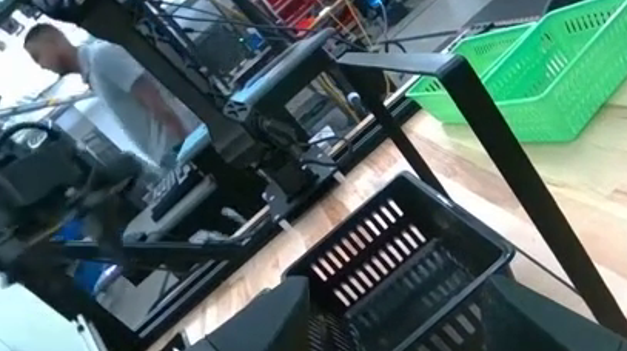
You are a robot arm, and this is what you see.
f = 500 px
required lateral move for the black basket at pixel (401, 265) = Right.
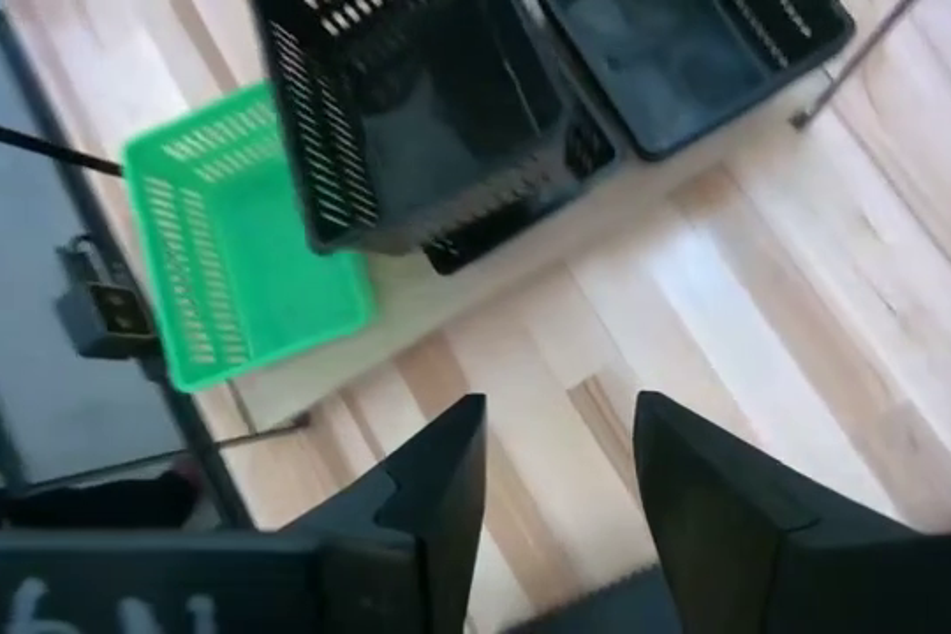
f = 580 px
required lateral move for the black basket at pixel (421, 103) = Left.
